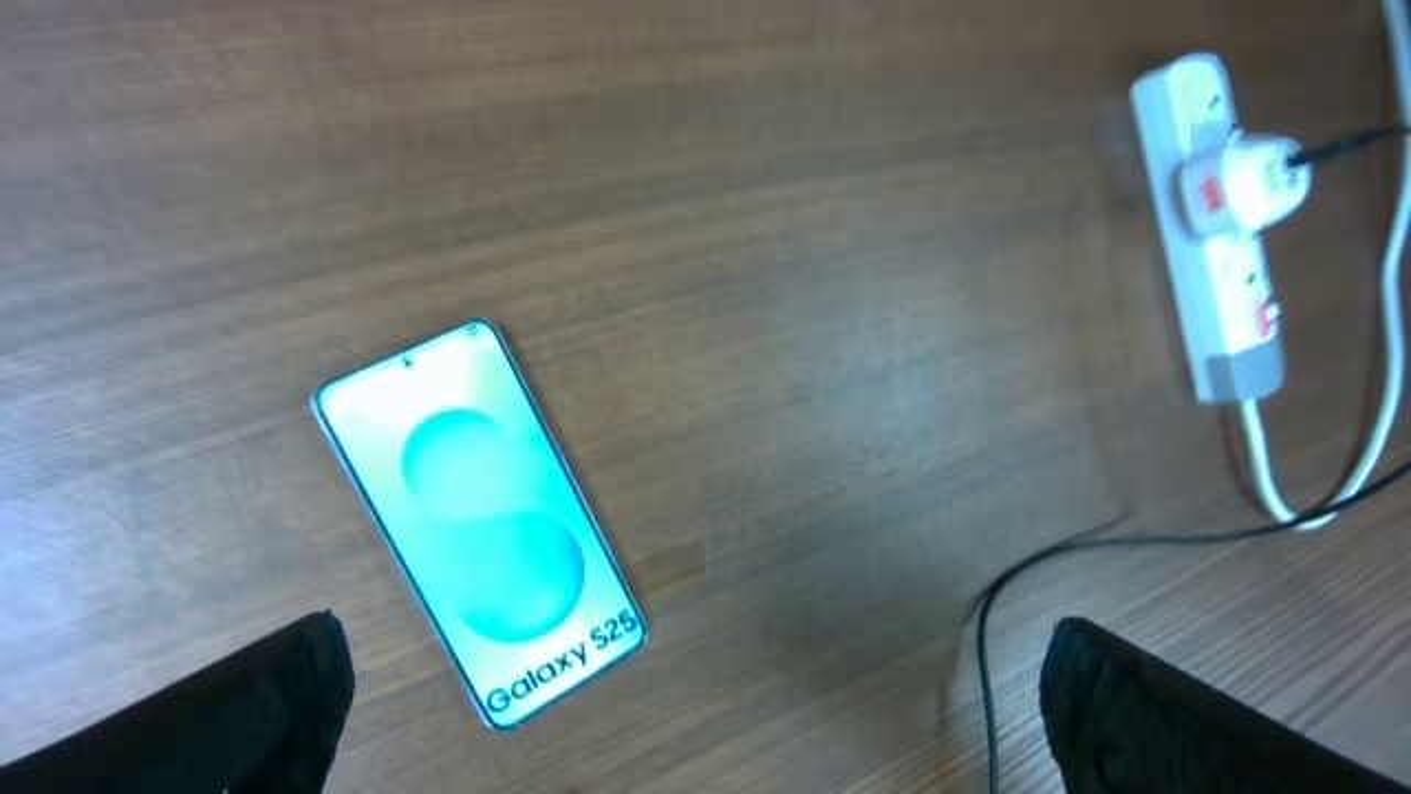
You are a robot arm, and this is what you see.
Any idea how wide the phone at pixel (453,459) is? ~6.9 cm
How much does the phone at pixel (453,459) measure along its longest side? ~14.2 cm
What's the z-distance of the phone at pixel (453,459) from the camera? ~26.4 cm
